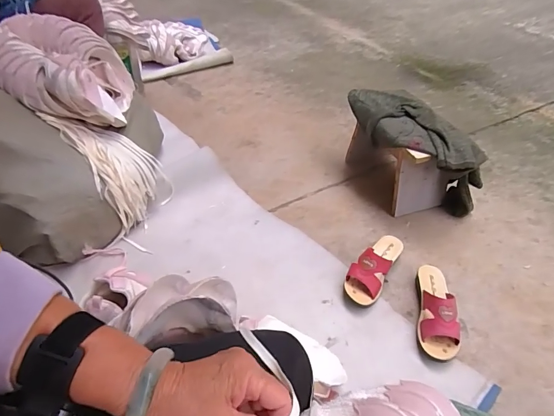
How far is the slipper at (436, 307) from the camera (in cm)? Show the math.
Opposite edges: (438, 268), (438, 361)
Actual size parallel to the image plane ≈ 21.0 cm
Size in pixels = 361 - 268 = 93 px
Focal length ≈ 360 px
Depth = focal length * actual size / size in pixels = 360 * 21.0 / 93 = 81.3 cm
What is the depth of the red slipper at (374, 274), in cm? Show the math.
Opposite edges: (389, 235), (356, 303)
Actual size parallel to the image plane ≈ 19.0 cm
Size in pixels = sqrt((389 - 356)^2 + (303 - 235)^2) = 76 px
Depth = focal length * actual size / size in pixels = 360 * 19.0 / 76 = 90.0 cm
